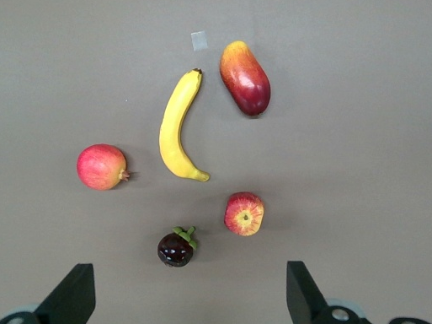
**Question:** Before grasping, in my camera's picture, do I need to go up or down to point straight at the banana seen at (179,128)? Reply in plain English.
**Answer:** Move up in the image.

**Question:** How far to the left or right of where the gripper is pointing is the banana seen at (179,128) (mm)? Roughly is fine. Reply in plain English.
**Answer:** That's 47 mm left.

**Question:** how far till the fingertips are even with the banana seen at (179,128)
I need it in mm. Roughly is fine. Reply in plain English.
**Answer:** About 389 mm, forward only.

